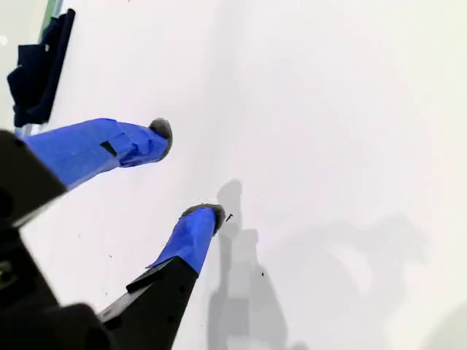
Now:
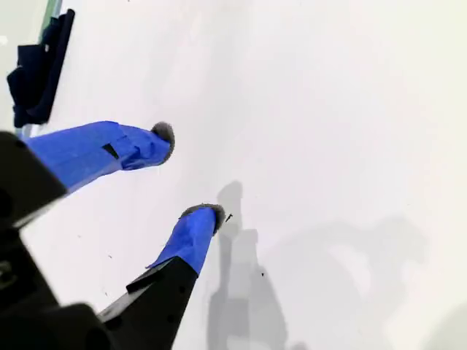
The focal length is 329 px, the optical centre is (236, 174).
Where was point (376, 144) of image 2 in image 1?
[373, 139]
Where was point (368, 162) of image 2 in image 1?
[365, 158]
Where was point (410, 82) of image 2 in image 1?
[408, 78]
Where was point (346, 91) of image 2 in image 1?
[344, 87]
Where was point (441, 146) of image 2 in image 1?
[439, 141]
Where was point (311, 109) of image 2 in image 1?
[309, 106]
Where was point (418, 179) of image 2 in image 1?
[415, 174]
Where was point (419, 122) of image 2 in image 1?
[417, 117]
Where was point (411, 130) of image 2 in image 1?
[408, 126]
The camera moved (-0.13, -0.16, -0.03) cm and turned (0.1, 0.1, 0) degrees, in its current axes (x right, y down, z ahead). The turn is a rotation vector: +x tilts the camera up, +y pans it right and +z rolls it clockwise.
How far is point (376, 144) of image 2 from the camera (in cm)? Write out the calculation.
Same point in image 1: (373, 139)
Lens distortion: small
Without the rotation = (373, 139) rotated by (-0.1, -0.1, 0) degrees = (372, 140)
Shift in x = 372 - 376 = -4 px, too small to triangulate
Depth by eye ≈ 14.0 cm
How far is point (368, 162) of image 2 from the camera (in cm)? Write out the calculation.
Same point in image 1: (365, 158)
Lens distortion: small
Without the rotation = (365, 158) rotated by (-0.1, -0.1, 0) degrees = (364, 159)
Shift in x = 364 - 368 = -4 px, too small to triangulate
Depth by eye ≈ 14.1 cm
